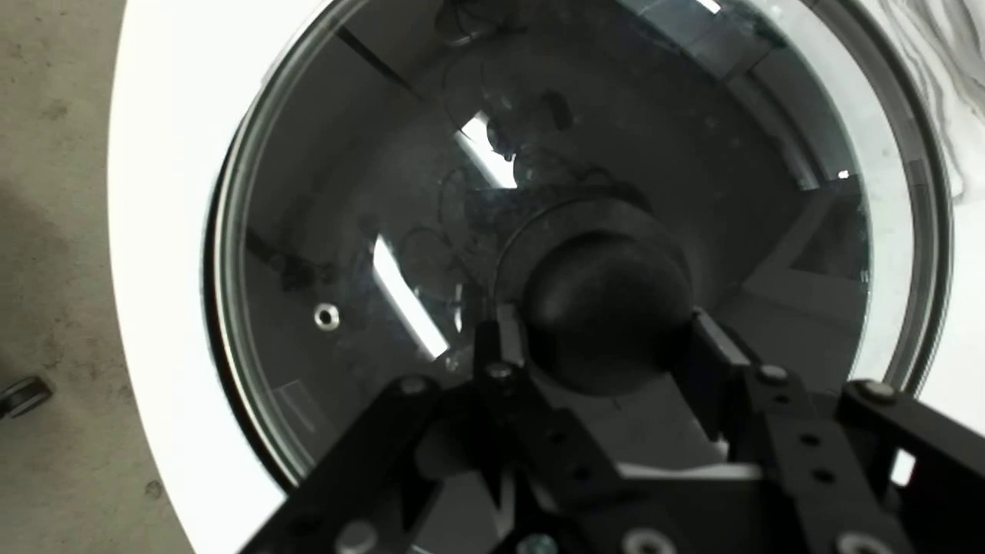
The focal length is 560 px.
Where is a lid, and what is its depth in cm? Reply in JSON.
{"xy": [452, 116], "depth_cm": 22.6}
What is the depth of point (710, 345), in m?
0.14
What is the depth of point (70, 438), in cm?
112.3
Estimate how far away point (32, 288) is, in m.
1.07
